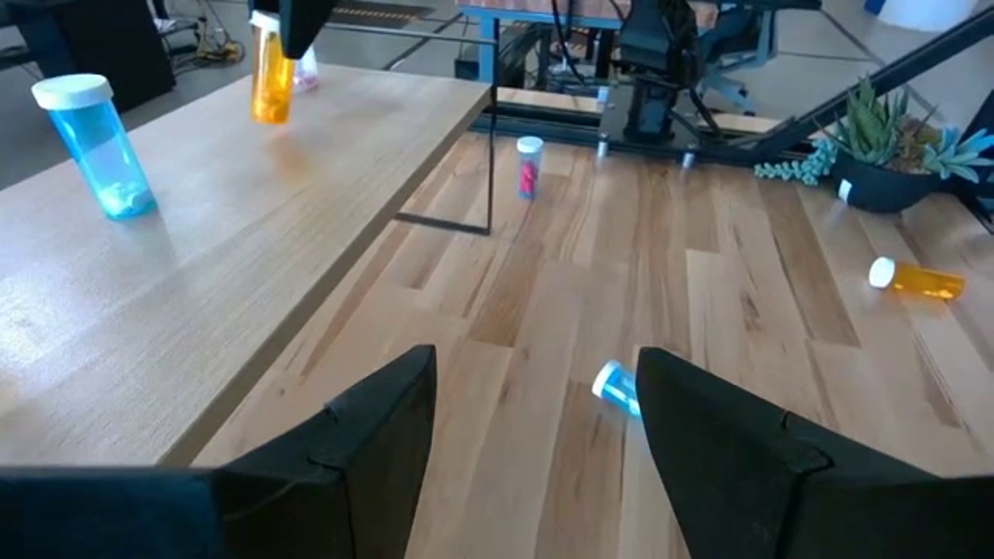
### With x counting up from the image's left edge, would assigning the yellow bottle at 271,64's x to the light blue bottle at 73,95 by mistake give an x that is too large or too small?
too large

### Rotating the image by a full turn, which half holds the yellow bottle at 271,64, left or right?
left

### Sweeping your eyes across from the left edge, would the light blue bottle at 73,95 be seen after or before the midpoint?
before

